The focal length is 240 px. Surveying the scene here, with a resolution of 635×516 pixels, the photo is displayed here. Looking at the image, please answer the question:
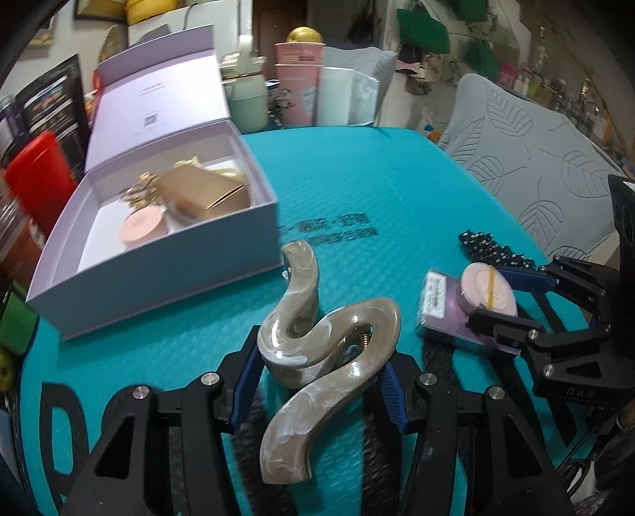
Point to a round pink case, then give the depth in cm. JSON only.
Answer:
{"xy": [142, 228], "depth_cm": 17.4}

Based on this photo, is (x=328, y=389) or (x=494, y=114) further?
(x=494, y=114)

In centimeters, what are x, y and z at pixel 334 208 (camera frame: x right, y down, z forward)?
(1.8, -5.9, 23.4)

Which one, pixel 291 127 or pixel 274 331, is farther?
pixel 291 127

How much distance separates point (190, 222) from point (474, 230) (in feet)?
0.954

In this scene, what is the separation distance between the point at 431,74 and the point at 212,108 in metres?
2.049

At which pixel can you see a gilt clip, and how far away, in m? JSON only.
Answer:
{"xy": [145, 190], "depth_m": 0.209}

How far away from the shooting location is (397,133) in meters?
0.381

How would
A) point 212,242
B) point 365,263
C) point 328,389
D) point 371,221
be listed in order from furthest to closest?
point 371,221 → point 365,263 → point 212,242 → point 328,389

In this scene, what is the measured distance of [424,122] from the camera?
5.371ft

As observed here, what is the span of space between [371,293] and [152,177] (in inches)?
10.37

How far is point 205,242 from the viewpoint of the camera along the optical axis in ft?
0.453

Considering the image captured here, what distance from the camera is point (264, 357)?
0.303 feet

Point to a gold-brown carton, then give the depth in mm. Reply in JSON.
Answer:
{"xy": [206, 194], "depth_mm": 176}

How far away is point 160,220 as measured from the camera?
17.9 centimetres

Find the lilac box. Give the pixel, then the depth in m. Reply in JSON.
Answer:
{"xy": [158, 254], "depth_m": 0.126}

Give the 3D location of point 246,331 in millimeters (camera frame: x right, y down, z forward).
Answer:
(-45, 41, 149)

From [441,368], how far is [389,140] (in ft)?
1.170

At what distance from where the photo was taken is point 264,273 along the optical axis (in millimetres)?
180

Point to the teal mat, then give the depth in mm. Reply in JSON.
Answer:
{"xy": [377, 178], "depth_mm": 276}

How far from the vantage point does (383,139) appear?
355 millimetres

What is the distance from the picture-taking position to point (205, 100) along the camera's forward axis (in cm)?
25.6
